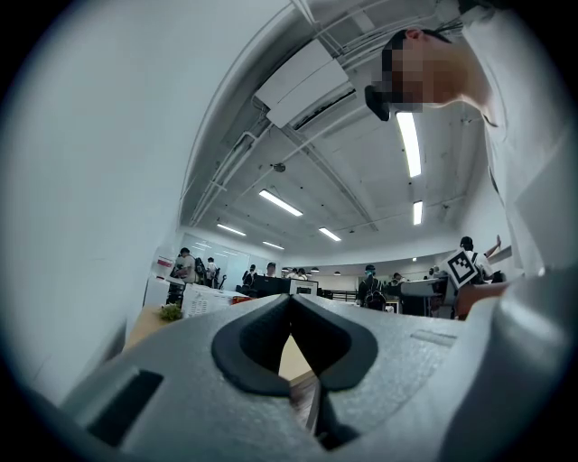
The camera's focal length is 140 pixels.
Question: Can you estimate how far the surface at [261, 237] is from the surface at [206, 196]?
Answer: 3.80 m

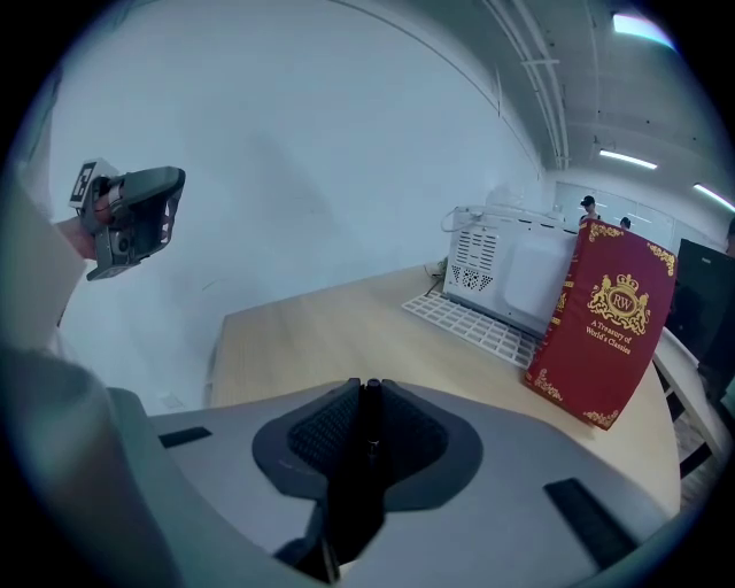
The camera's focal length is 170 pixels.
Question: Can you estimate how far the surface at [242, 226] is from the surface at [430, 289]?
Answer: 0.65 m

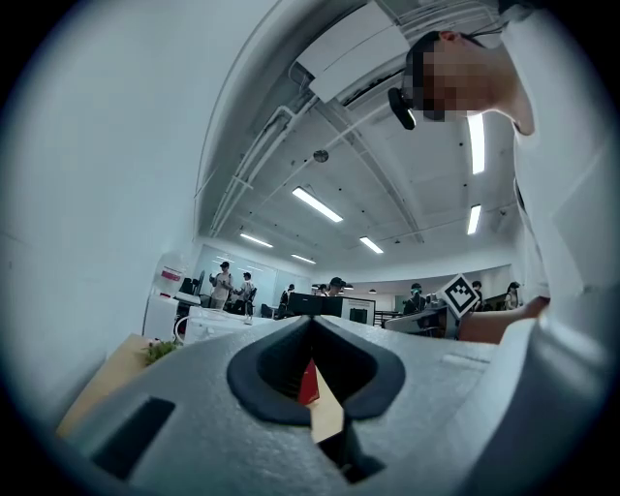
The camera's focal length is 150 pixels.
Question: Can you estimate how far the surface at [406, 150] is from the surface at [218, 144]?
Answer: 2.87 m

